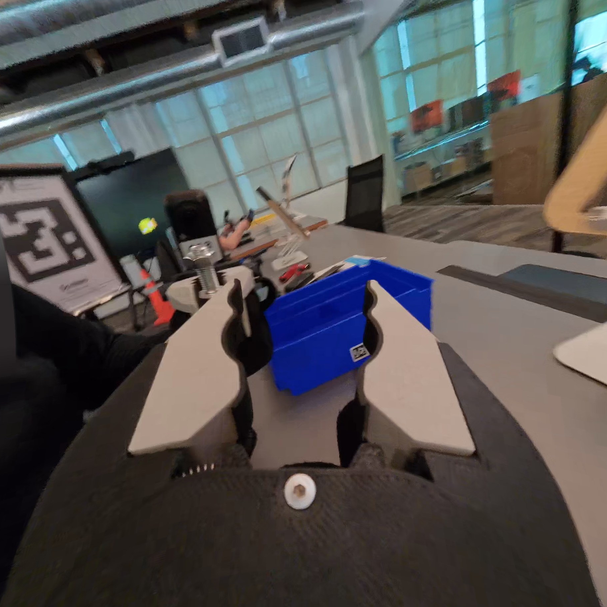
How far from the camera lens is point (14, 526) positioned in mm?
203

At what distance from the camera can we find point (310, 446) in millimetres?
348

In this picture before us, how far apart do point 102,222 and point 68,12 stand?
1.804 metres

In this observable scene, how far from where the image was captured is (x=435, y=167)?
486.8 cm

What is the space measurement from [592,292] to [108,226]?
411.0cm

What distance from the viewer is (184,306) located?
0.604 ft

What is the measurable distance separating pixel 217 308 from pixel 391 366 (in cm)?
6.9

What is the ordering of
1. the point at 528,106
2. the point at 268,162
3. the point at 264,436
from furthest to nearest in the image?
the point at 268,162
the point at 528,106
the point at 264,436

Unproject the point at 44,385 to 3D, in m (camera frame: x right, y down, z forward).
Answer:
(-0.274, 0.087, 0.281)

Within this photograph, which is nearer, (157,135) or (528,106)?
(528,106)

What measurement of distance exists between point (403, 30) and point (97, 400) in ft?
19.931

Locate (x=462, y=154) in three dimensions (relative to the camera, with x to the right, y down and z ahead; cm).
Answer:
(279.6, -259.2, 472.7)

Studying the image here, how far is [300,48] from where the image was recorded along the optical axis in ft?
13.753

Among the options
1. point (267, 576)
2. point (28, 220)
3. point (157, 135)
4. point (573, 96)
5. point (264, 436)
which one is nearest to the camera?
point (267, 576)

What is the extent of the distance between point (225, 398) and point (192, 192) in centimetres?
26.2

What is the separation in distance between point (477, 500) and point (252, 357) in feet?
0.768

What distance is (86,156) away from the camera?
4.009m

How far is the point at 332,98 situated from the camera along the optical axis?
185.80 inches

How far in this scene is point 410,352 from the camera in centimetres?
8.6

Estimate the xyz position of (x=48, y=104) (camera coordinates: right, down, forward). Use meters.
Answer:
(-3.143, -2.435, 3.337)

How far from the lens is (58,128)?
3.797 metres

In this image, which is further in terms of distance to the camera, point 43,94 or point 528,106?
point 43,94
